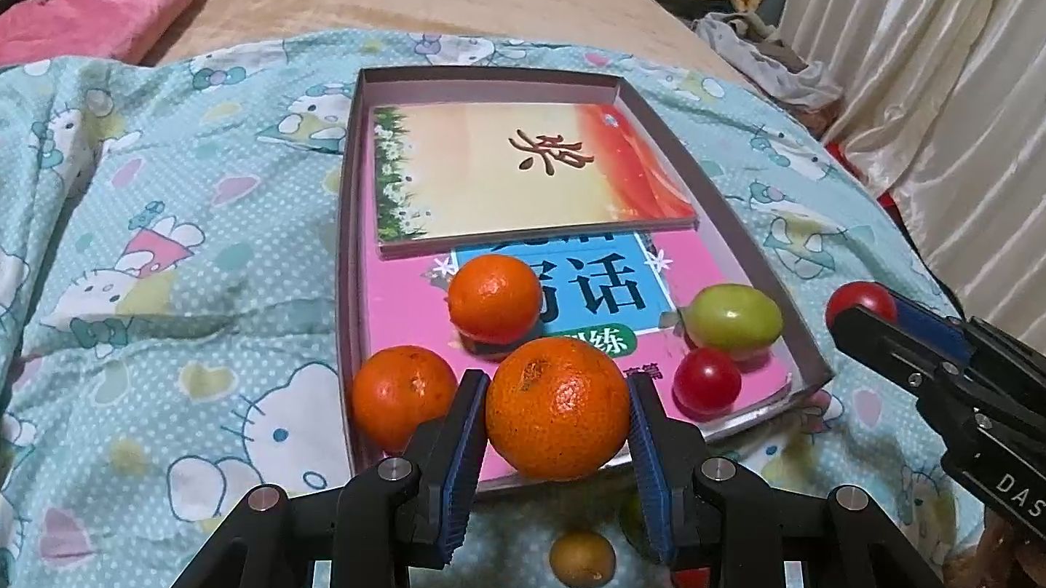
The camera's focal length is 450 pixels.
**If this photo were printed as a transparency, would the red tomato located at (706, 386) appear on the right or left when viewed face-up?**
right

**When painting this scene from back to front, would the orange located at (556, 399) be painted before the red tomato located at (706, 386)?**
no

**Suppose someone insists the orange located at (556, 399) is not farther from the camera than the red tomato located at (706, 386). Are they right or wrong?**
right

